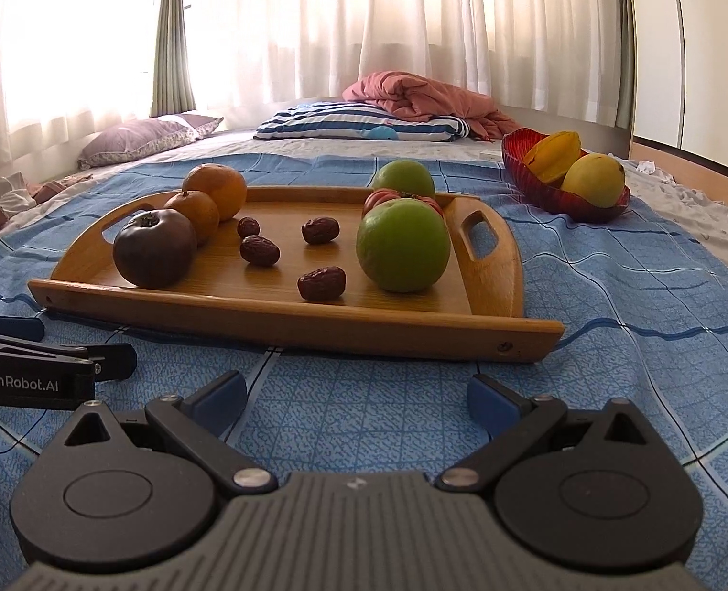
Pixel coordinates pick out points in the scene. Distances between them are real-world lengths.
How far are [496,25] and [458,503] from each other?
178.9 cm

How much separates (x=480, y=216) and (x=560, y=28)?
1652 mm

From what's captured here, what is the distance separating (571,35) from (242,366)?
6.213 feet

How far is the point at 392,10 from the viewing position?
1.222 m

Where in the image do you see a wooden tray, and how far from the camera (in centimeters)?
(409, 315), 16.7 centimeters

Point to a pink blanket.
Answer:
(424, 100)

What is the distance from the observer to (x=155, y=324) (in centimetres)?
18.6

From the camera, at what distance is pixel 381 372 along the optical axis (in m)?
0.170

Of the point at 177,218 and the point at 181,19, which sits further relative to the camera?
the point at 181,19

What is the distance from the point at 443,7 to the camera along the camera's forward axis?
119.8 centimetres

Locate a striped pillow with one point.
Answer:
[362,122]

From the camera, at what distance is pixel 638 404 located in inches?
5.03

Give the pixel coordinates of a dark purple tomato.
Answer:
(154, 255)

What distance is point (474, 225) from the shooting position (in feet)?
1.030

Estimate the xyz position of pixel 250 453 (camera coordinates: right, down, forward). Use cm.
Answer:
(-4.3, 6.1, 12.3)

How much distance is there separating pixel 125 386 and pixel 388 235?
0.165m

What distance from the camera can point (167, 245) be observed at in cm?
20.8

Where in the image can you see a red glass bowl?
[529,181]

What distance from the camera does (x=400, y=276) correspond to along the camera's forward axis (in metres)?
0.207

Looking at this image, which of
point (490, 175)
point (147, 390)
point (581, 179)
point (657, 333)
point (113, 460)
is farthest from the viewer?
point (490, 175)

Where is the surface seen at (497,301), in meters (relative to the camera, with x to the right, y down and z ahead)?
(0.075, 0.003, 0.190)

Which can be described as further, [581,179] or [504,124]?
[504,124]
